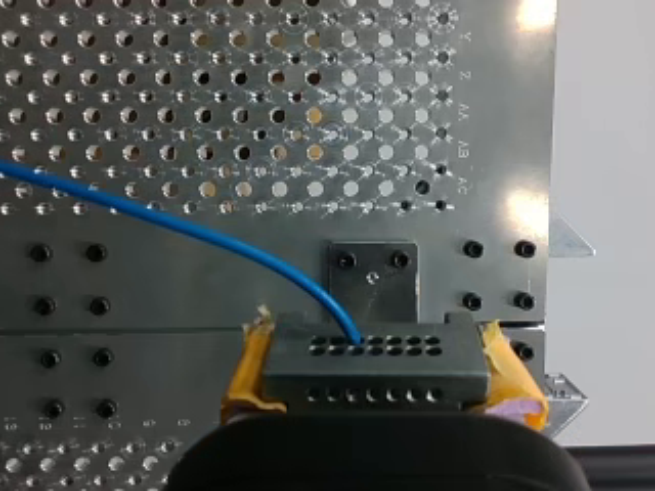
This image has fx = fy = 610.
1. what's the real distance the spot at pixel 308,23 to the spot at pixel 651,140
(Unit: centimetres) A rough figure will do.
21 centimetres
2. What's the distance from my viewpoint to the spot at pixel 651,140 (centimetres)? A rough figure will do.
36 centimetres
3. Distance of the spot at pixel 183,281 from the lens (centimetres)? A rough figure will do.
35 centimetres
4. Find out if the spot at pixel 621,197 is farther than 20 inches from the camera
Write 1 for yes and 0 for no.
0
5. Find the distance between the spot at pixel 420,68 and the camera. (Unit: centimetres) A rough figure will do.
34 centimetres
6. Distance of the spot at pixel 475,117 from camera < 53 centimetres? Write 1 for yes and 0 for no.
1
